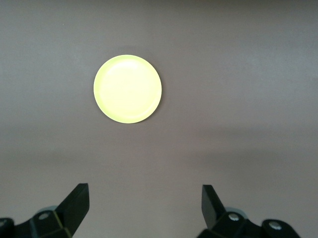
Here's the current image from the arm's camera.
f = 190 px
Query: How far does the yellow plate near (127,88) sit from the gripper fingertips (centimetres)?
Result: 40.6
